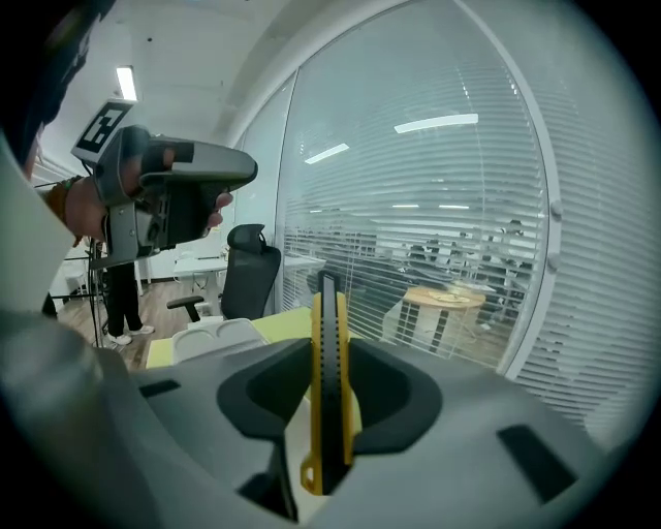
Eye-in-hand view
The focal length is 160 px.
Distance (the box located at column 213, row 335, the yellow-and-black utility knife located at column 327, row 361) (cm)	32.7
the yellow-and-black utility knife located at column 327, row 361 observed depth (cm)	10.1
nearer to lens (the box located at column 213, row 335 / point column 274, row 312)	box located at column 213, row 335
point column 432, row 328 depth value (cm)	34.8
point column 307, row 310 / point column 432, row 328 distance (cm)	47.4
point column 401, row 217–point column 307, row 301 distance (cm)	55.0
distance between point column 274, row 312 and point column 335, row 148 (cm)	99.7
